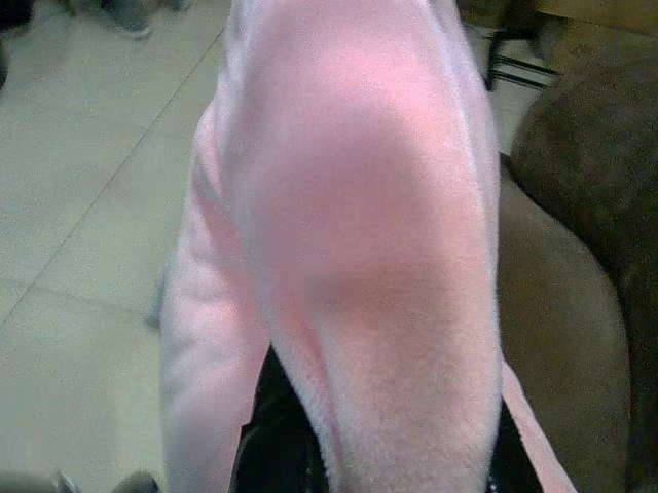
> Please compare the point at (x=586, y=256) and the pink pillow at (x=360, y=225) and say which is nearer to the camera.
The pink pillow at (x=360, y=225), it seems.
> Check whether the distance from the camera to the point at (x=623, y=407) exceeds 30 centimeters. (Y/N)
Y
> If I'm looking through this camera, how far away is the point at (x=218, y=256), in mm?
I'd say 120 millimeters.
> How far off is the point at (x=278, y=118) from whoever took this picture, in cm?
Around 7.3 centimeters.
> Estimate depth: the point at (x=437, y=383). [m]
Maybe 0.055 meters.
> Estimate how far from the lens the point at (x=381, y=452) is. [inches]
Its depth is about 2.1 inches.
